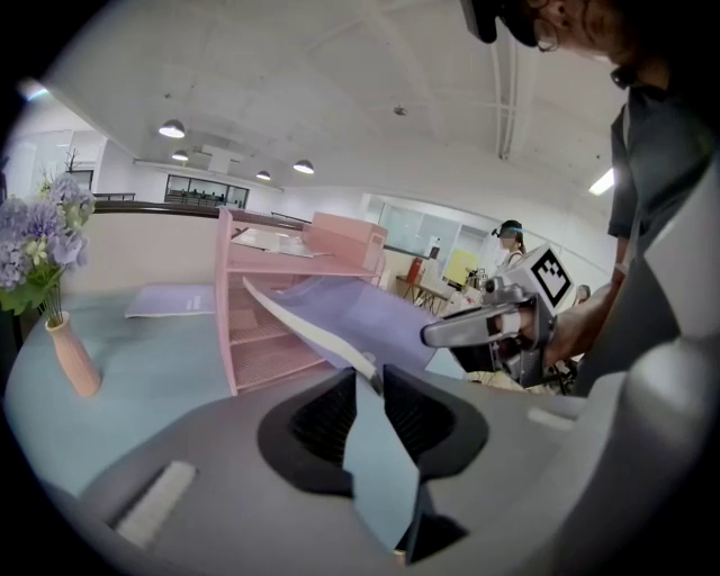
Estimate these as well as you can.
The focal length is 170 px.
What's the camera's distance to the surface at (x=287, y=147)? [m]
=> 3.994 metres
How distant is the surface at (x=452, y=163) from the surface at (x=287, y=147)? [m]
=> 4.578 metres
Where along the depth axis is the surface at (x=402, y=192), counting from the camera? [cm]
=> 360.1 centimetres
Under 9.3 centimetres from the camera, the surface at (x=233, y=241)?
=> no
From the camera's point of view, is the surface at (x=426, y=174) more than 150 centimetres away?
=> yes
